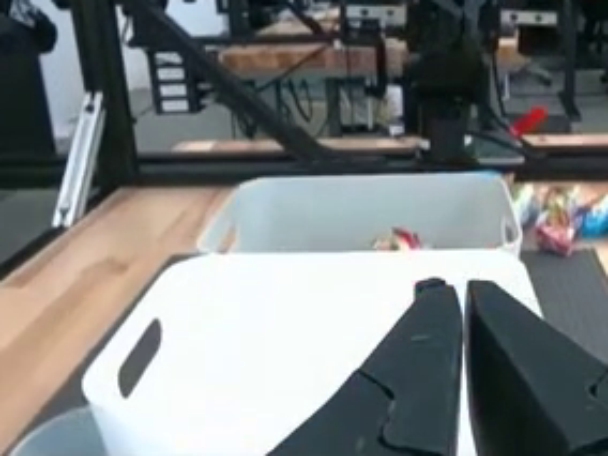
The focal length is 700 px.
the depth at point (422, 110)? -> The depth is 73.3 cm.
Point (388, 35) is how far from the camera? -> Roughly 169.8 cm from the viewpoint.
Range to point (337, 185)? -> About 52.1 cm from the camera.
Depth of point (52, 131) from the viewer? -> About 363.4 cm.
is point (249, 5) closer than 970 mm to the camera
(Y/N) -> N
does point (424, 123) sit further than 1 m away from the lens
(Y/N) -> N
